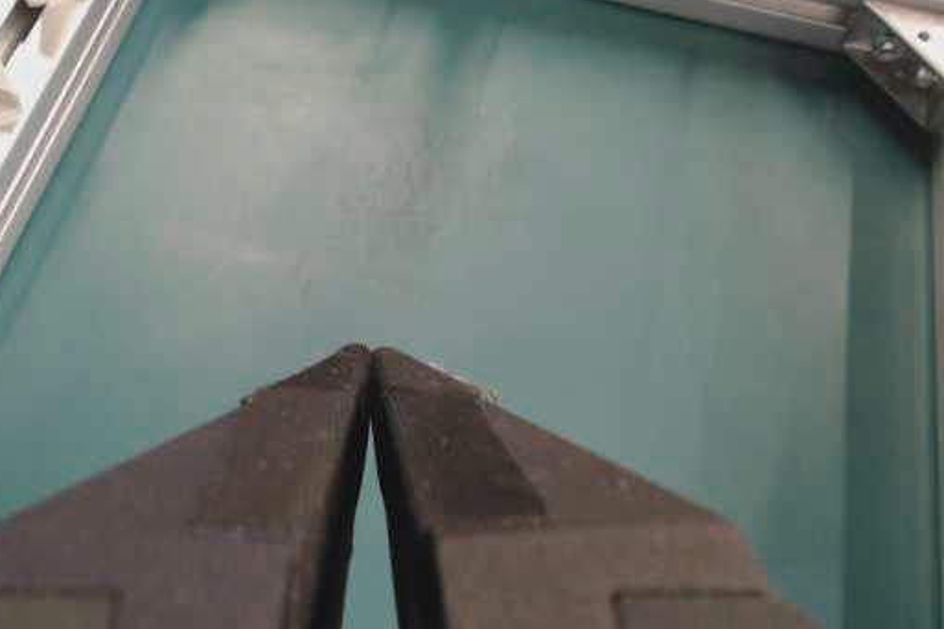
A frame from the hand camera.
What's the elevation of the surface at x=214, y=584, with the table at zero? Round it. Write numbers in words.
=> eighteen centimetres
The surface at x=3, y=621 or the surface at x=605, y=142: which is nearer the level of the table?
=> the surface at x=605, y=142
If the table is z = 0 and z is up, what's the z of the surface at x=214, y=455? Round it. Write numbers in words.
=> seventeen centimetres
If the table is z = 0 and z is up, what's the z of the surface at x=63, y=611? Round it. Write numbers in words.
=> eighteen centimetres
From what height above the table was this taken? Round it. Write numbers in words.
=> twenty-five centimetres
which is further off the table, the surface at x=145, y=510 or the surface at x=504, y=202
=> the surface at x=145, y=510
